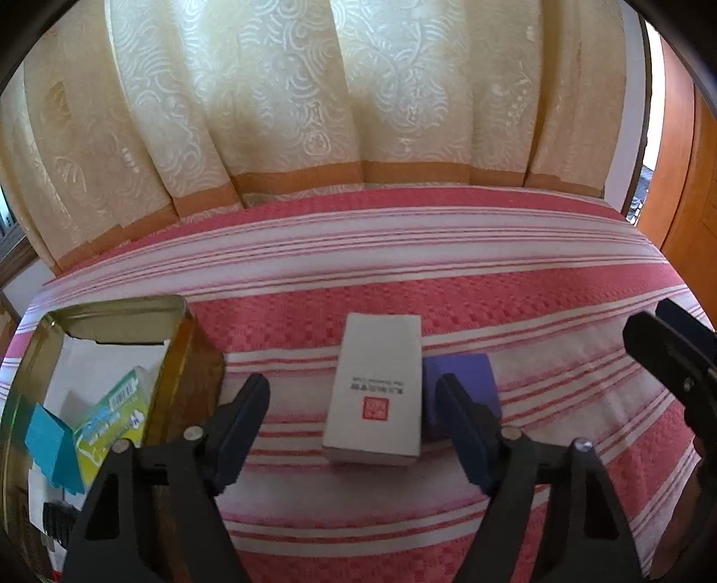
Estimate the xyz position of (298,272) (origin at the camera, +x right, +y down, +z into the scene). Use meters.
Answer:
(-0.042, -0.027, 0.217)

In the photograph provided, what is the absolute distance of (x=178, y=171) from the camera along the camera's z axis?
245 millimetres

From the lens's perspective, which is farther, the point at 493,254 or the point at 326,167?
the point at 326,167

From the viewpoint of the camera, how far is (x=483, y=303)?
0.601 feet

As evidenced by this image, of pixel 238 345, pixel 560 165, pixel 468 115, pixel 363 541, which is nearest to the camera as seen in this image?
pixel 363 541

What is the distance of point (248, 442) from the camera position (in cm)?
8.4

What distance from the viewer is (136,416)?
0.10 m

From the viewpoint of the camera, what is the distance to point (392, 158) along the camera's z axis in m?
0.30

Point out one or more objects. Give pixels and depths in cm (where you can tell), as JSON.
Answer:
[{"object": "tin", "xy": [54, 354]}, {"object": "white box", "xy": [381, 386], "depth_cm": 11.8}]

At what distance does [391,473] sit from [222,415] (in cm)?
8.2

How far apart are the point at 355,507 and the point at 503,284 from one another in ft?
0.62

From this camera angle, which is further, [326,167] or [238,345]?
[326,167]

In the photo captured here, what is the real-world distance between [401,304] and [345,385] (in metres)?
0.09

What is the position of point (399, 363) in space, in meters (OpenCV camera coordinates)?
(0.023, 0.027, 0.126)

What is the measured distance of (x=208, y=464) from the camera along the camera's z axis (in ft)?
0.20

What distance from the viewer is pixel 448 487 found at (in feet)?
0.34

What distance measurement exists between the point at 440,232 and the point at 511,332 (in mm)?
125

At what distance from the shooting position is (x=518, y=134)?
0.888ft
